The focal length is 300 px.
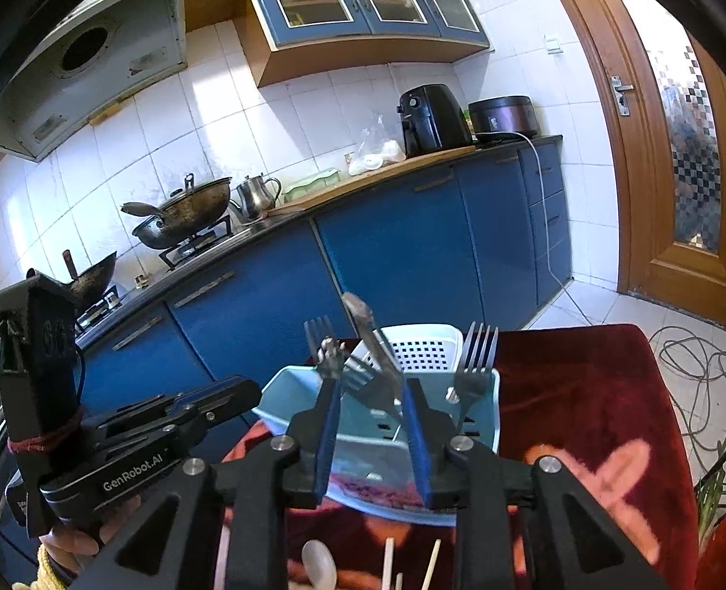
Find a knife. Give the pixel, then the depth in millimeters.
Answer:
(371, 335), 191 millimeters

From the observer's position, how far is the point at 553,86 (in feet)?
2.964

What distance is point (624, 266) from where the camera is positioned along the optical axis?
3.367ft

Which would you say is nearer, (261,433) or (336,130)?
(261,433)

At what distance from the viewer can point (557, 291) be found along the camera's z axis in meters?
1.294

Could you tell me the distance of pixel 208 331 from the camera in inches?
23.77

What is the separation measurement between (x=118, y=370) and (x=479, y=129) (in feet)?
5.174

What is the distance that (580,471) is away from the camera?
0.184 m

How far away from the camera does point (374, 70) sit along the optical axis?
110.9 centimetres

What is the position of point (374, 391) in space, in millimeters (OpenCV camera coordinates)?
(7, 64, 191)

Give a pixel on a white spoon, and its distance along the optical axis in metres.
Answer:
(320, 565), 0.182 metres

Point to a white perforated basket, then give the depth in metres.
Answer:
[436,337], 0.340 metres

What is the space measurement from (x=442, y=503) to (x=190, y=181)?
0.739 m

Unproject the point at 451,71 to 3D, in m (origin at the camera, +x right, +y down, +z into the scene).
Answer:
(0.485, -1.274, 1.278)

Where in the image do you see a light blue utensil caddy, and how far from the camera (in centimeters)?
[283,398], 25.9 centimeters

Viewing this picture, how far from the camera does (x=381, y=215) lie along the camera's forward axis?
29.11 inches

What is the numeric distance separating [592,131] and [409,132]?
0.852 m

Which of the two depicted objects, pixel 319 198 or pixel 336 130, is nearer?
pixel 319 198

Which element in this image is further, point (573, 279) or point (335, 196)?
point (573, 279)

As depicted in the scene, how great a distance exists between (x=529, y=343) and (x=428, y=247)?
0.510m

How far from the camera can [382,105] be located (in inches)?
46.23
